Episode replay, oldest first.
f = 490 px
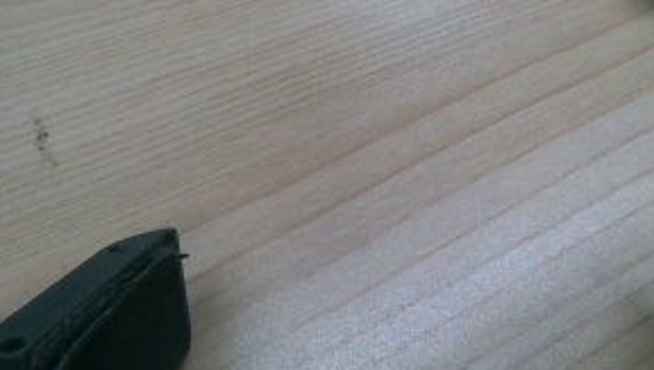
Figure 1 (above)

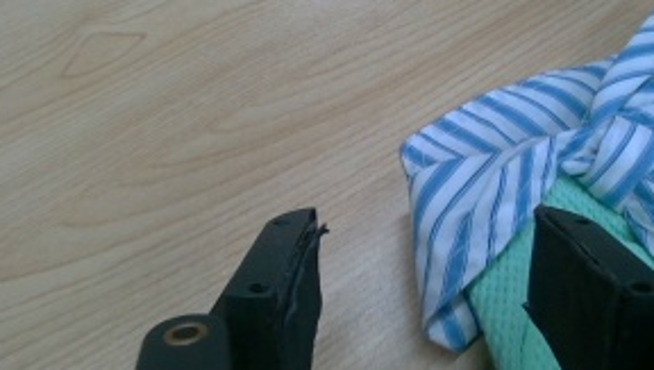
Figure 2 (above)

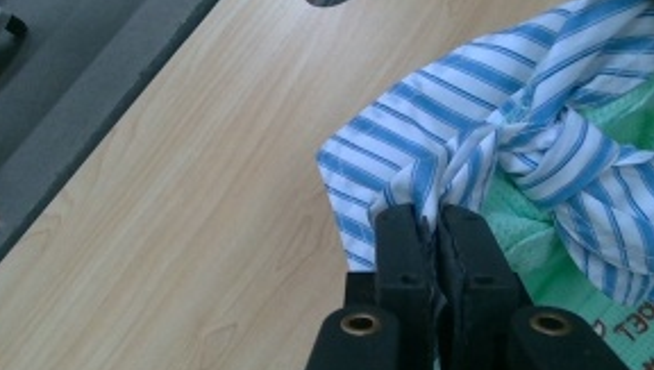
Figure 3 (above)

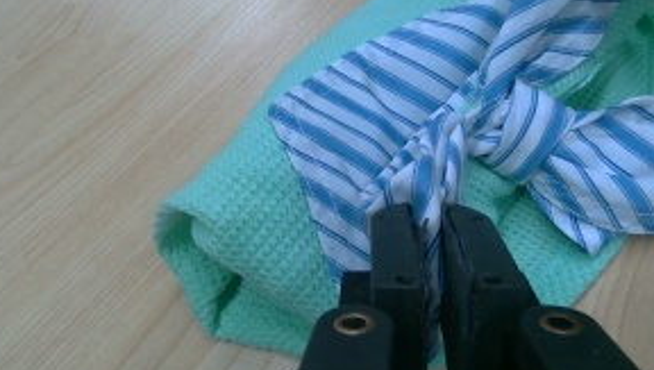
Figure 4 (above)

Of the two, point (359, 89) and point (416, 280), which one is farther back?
point (359, 89)
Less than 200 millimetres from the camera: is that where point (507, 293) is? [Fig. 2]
yes
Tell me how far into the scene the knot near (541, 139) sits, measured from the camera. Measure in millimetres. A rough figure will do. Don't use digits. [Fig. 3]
one hundred three millimetres
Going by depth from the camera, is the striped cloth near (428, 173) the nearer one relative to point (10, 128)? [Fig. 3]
yes
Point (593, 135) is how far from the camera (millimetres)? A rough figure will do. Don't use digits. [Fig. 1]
one hundred twelve millimetres
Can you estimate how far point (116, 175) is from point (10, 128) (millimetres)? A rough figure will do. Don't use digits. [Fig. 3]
one thousand two hundred twenty-six millimetres
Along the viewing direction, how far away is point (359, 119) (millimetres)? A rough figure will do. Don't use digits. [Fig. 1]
one hundred twenty-one millimetres
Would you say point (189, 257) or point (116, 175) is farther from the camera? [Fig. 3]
point (116, 175)
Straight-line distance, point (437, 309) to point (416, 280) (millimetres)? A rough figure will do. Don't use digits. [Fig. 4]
twenty millimetres
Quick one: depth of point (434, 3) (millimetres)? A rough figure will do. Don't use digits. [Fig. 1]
one hundred thirty-eight millimetres
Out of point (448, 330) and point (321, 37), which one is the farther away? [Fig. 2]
point (321, 37)
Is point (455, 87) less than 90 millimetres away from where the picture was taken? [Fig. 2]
no
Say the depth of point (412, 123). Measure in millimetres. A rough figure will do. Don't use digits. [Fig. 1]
one hundred eighteen millimetres
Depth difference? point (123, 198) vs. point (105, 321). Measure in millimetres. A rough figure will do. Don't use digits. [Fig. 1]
fifty millimetres
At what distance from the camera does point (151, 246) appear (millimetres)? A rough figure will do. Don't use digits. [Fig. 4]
one hundred seventy-five millimetres
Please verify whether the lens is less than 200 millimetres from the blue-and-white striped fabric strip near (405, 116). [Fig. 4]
yes
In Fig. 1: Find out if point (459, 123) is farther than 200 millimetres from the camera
no
